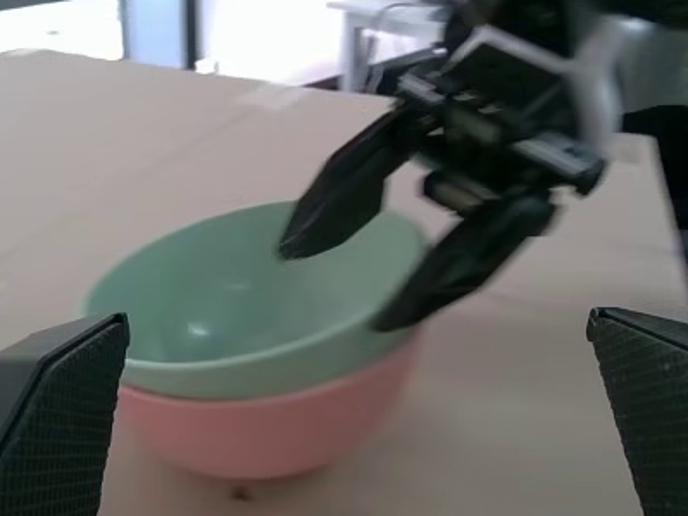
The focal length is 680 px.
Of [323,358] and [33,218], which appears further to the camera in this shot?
[33,218]

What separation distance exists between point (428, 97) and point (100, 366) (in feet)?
0.591

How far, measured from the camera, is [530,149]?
0.742 feet

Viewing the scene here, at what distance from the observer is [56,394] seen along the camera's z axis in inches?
2.84

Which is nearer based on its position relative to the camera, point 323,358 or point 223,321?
point 323,358

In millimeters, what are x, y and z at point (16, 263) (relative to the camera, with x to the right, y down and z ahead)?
(-205, 3, 412)

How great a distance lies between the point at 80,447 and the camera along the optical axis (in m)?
0.078

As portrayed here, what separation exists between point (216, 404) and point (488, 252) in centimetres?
9.9

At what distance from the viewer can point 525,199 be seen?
0.228 metres

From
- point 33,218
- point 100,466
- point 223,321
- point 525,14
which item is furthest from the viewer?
point 33,218

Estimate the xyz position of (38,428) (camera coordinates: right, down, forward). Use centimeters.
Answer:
(-3.1, 1.8, 6.7)

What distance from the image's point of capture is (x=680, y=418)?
0.267ft

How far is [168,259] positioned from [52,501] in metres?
0.229

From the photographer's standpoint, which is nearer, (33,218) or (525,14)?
(525,14)

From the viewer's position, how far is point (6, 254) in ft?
1.386

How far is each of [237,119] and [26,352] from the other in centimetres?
64.3

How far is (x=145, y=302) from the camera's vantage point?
283 mm

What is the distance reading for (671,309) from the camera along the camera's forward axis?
40.1 centimetres

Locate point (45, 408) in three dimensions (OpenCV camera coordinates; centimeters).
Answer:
(-3.1, 1.6, 6.9)

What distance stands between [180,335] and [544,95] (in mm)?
172

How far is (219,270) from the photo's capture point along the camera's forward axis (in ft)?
0.990

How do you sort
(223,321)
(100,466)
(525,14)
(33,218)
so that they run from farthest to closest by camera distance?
(33,218), (223,321), (525,14), (100,466)

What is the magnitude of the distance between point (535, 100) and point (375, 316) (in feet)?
0.282
